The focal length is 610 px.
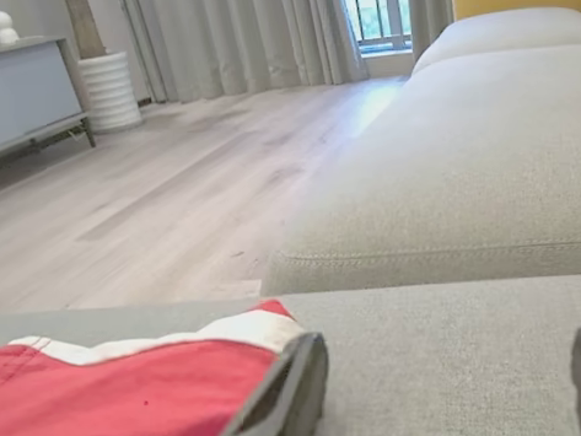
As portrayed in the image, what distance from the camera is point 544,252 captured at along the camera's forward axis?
1.644 feet

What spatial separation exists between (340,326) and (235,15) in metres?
3.700

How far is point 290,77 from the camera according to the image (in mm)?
3884

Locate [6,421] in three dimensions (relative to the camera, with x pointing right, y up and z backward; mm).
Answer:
(-108, -80, -257)

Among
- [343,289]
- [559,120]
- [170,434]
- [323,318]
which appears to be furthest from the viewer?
[559,120]

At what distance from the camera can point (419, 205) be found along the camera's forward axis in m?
0.592

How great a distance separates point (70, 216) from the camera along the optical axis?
7.017ft

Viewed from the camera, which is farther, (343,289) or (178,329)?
(343,289)

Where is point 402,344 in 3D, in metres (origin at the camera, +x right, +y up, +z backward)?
(0.059, -0.068, -0.319)

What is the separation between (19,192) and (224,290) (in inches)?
60.10

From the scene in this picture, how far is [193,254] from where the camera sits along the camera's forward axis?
160.2 centimetres

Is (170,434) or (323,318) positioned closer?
(170,434)

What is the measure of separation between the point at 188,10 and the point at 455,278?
144.49 inches

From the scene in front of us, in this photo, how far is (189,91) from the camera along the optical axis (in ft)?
13.425

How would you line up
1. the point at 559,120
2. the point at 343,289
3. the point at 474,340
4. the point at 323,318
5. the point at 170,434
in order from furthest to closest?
the point at 559,120 > the point at 343,289 > the point at 323,318 > the point at 474,340 > the point at 170,434

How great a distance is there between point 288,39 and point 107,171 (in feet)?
5.249

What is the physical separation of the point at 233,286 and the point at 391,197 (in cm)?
78.9

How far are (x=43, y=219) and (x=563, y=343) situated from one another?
2.090 m

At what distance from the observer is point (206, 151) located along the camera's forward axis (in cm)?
265.9

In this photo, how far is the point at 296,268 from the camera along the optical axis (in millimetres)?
597

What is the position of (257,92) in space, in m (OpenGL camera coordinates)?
(-0.174, 0.739, -3.919)

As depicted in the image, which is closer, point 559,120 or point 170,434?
point 170,434

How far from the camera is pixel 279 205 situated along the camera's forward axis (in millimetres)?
1830
